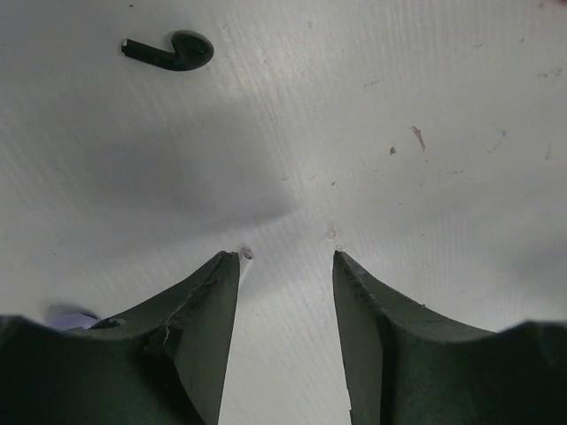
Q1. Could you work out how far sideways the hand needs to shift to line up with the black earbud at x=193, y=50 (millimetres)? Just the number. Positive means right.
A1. -34

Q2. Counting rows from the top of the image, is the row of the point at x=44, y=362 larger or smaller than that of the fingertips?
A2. larger

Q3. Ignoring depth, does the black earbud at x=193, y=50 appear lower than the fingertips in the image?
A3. no

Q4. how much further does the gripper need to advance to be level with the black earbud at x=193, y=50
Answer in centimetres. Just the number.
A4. 4.6

